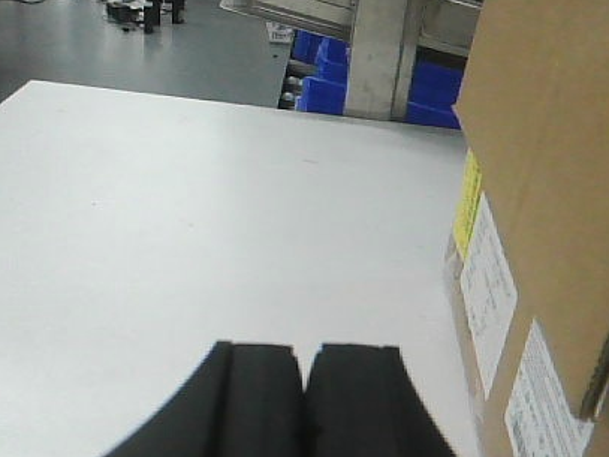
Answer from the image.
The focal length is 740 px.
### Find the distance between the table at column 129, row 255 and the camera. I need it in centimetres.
46.1

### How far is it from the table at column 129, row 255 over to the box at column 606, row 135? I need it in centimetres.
32.5

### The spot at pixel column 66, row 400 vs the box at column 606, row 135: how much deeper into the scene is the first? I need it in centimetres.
13.6

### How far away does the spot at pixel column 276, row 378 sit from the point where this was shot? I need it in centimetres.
9.8

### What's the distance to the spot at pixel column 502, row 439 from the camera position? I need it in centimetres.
29.8

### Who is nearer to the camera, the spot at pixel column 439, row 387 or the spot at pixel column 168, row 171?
spot at pixel column 439, row 387

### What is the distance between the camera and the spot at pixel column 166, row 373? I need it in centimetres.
36.3

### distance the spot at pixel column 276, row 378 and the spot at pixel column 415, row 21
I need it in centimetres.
65.4

